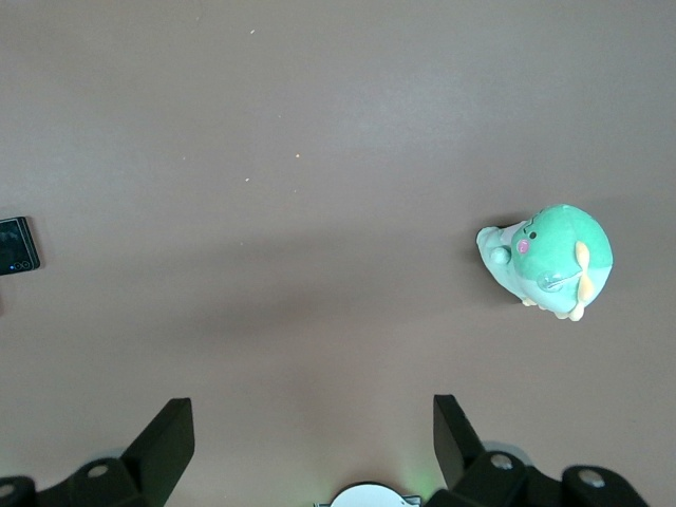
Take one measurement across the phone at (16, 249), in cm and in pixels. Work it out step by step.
Actual size: about 8.4 cm
Edges: (11, 219), (21, 272)
Size in pixels = sqrt((21 - 11)^2 + (272 - 219)^2) = 54 px
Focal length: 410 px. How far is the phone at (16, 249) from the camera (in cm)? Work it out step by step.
Depth = focal length * actual size / size in pixels = 410 * 8.4 / 54 = 63.8 cm
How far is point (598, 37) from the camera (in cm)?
54.5
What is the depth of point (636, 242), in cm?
60.1
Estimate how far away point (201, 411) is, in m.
0.695
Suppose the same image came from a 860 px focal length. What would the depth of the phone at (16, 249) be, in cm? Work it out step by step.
Depth = focal length * actual size / size in pixels = 860 * 8.4 / 54 = 133.8 cm
